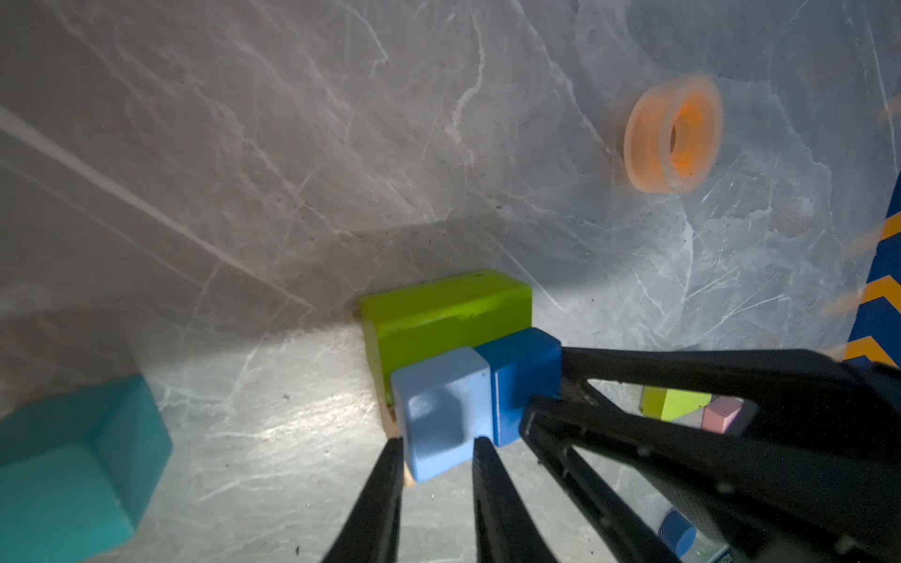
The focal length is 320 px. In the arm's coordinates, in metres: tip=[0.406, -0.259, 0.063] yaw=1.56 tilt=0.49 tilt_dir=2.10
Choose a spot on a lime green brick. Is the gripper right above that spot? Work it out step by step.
Lime green brick: at (433, 317)
Spot straight below the gripper: (433, 453)
Error right in the image ≈ 0.007 m
Error up in the image ≈ 0.035 m
Image right, in the arm's axes = (cos(yaw), sin(yaw)) = (cos(1.56), sin(1.56)) = (0.011, 1.000)
Image up, in the arm's axes = (-sin(yaw), cos(yaw)) = (-1.000, 0.011)
Move = error right × image right + error up × image up = 0.007 × (0.011, 1.000) + 0.035 × (-1.000, 0.011) = (-0.035, 0.007) m
Target = tip + move = (0.406, -0.259) + (-0.035, 0.007) = (0.371, -0.252) m
Distance to move = √((-0.035)² + 0.007²) = 0.036 m
Lined up (within 0.02 m)? 0.036 ≥ 0.02, so no
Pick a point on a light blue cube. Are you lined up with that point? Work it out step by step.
Light blue cube: at (442, 390)
Spot straight below the gripper: (433, 453)
Error right in the image ≈ 0.003 m
Error up in the image ≈ 0.019 m
Image right, in the arm's axes = (cos(yaw), sin(yaw)) = (cos(1.56), sin(1.56)) = (0.011, 1.000)
Image up, in the arm's axes = (-sin(yaw), cos(yaw)) = (-1.000, 0.011)
Move = error right × image right + error up × image up = 0.003 × (0.011, 1.000) + 0.019 × (-1.000, 0.011) = (-0.019, 0.003) m
Target = tip + move = (0.406, -0.259) + (-0.019, 0.003) = (0.387, -0.256) m
Distance to move = √((-0.019)² + 0.003²) = 0.019 m
Lined up (within 0.02 m)? 0.019 < 0.02, so yes
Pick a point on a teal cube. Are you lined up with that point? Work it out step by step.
Teal cube: at (86, 444)
Spot straight below the gripper: (433, 453)
Error right in the image ≈ -0.081 m
Error up in the image ≈ 0.018 m
Image right, in the arm's axes = (cos(yaw), sin(yaw)) = (cos(1.56), sin(1.56)) = (0.011, 1.000)
Image up, in the arm's axes = (-sin(yaw), cos(yaw)) = (-1.000, 0.011)
Move = error right × image right + error up × image up = -0.081 × (0.011, 1.000) + 0.018 × (-1.000, 0.011) = (-0.019, -0.081) m
Target = tip + move = (0.406, -0.259) + (-0.019, -0.081) = (0.387, -0.340) m
Distance to move = √((-0.019)² + (-0.081)²) = 0.083 m
Lined up (within 0.02 m)? 0.083 ≥ 0.02, so no
